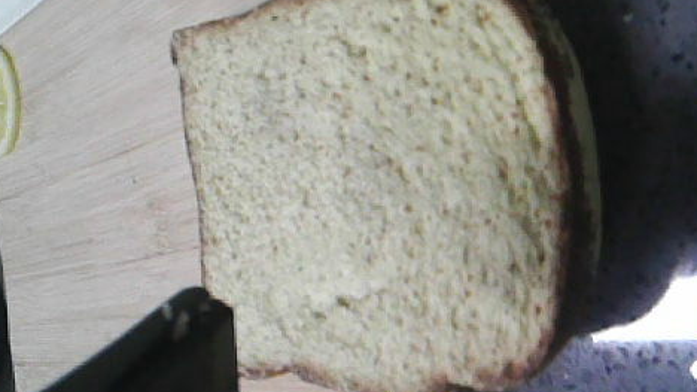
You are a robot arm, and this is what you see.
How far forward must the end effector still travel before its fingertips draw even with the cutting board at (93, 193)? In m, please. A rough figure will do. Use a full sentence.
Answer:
Looking down the gripper's axis, the fingertips are behind the cutting board at (93, 193) by 0.20m.
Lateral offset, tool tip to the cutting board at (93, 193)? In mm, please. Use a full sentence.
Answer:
Centering the tool tip on the cutting board at (93, 193) calls for a sideways translation of 166mm to the left.
